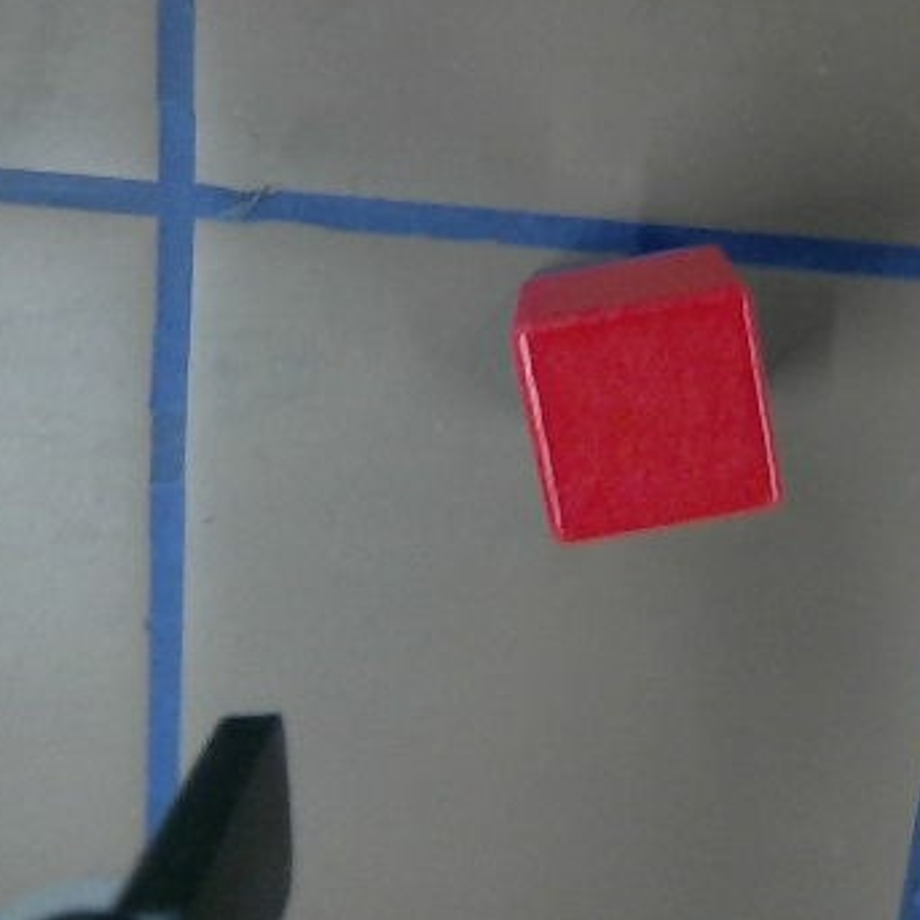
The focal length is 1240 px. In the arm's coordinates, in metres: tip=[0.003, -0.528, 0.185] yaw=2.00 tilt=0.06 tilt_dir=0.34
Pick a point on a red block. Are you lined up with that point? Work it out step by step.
Red block: pixel (634, 352)
Where the gripper would land: (626, 483)
Gap right in the image ≈ 0.001 m
Gap up in the image ≈ 0.029 m
Image right, in the arm's axes = (cos(yaw), sin(yaw)) = (cos(2.00), sin(2.00)) = (-0.416, 0.909)
Image up, in the arm's axes = (-sin(yaw), cos(yaw)) = (-0.909, -0.416)
Move = gap right · image right + gap up · image up = 0.001 · (-0.416, 0.909) + 0.029 · (-0.909, -0.416) = (-0.027, -0.011) m
Goal = tip + move = (0.003, -0.528) + (-0.027, -0.011) = (-0.024, -0.539) m
Distance to move = √((-0.027)² + (-0.011)²) = 0.029 m
Lined up (within 0.02 m)? 0.029 ≥ 0.02, so no
